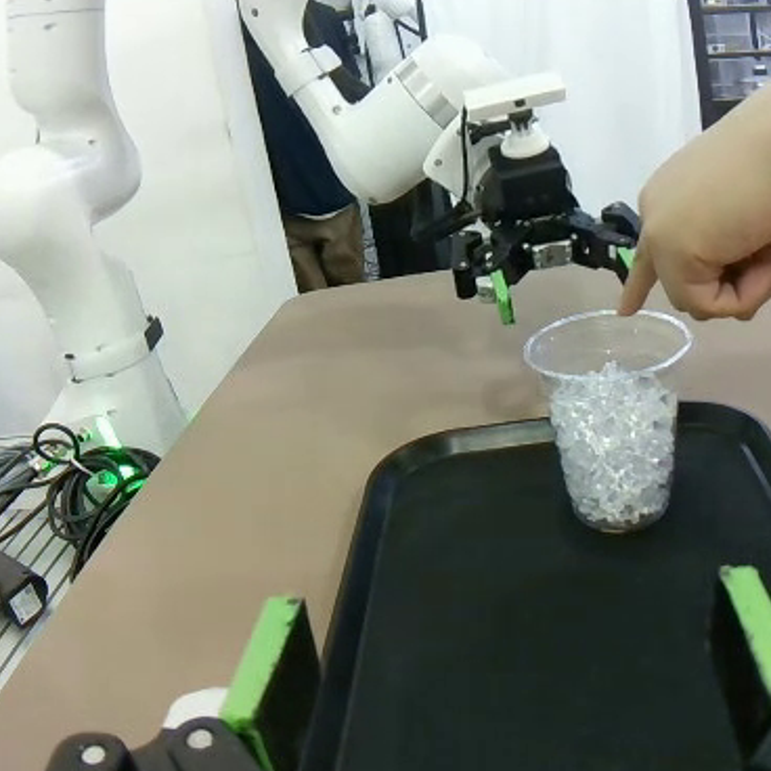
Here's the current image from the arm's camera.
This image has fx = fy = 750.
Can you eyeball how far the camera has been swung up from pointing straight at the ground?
65°

